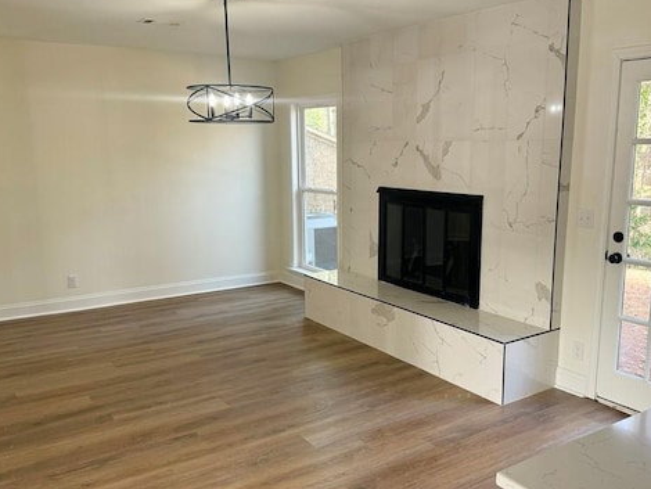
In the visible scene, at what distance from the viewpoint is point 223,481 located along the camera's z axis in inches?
111

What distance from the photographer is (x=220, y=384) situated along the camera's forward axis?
3978mm

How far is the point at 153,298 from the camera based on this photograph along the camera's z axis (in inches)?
243

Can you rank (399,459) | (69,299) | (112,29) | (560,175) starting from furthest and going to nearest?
1. (69,299)
2. (112,29)
3. (560,175)
4. (399,459)

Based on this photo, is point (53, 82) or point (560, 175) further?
point (53, 82)

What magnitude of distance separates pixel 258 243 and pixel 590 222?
401 centimetres

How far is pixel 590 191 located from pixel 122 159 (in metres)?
4.32

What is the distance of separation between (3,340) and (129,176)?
1.89 m

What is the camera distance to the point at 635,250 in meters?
3.34

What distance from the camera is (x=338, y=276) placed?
5428mm

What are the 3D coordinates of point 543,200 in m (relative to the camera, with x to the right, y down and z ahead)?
(1.40, -0.29, 3.71)

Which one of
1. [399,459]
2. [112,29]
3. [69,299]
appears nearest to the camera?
[399,459]

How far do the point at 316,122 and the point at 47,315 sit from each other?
3276 millimetres

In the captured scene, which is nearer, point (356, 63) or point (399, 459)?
point (399, 459)

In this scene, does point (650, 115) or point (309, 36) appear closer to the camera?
point (650, 115)

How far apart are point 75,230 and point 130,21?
7.26ft

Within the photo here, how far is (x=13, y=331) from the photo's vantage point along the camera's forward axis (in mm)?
5145

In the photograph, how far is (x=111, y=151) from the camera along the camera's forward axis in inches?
227

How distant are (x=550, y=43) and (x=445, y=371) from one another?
7.30 feet

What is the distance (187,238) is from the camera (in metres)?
6.30

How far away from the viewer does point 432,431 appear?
327 cm

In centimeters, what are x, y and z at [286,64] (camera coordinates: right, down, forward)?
(-43, -198, 646)

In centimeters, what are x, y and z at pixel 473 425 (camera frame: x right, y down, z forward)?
(85, 104, 333)
